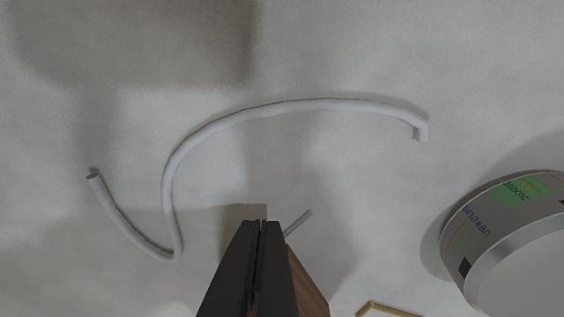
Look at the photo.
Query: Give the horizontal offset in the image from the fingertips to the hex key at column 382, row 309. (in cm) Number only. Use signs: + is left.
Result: -8.3
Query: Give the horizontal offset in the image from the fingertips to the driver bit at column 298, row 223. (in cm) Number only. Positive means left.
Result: -1.9
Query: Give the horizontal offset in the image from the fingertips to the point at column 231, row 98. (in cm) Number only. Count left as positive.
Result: +1.2
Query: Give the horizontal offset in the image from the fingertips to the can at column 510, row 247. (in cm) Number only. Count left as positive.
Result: -11.3
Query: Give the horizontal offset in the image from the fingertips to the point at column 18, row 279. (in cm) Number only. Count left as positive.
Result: +16.5
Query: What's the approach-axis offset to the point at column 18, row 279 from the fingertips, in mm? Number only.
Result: 16
